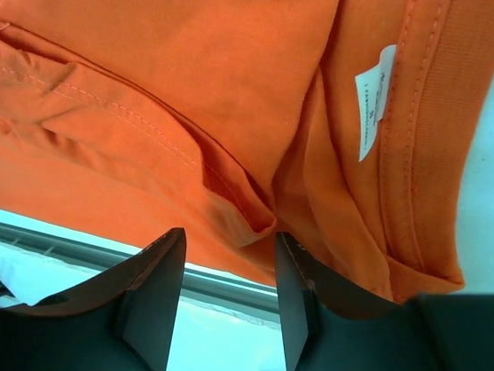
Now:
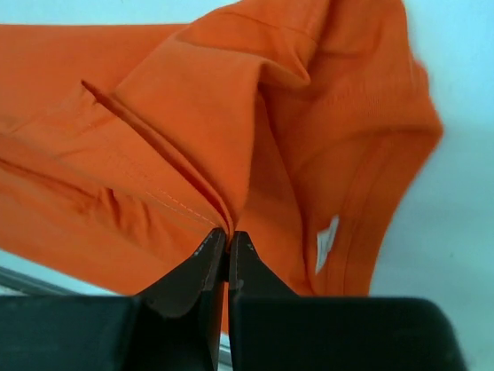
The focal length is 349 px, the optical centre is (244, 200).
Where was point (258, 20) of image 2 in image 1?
out of view
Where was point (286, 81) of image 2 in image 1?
out of view
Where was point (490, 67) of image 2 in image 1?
out of view
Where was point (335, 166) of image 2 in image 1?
out of view
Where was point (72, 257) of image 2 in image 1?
[33, 197]
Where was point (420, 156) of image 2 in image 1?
out of view
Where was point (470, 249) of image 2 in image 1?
out of view
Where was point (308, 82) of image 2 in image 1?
out of view
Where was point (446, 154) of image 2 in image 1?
out of view
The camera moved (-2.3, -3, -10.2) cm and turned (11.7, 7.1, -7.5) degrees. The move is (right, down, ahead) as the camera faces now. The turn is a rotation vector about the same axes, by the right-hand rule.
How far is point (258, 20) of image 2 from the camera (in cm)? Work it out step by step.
Same point in image 1: out of view, so can't triangulate
Depth by eye ≈ 17.9 cm
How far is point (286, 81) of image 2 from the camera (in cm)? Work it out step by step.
Same point in image 1: out of view, so can't triangulate
Depth by eye ≈ 18.2 cm
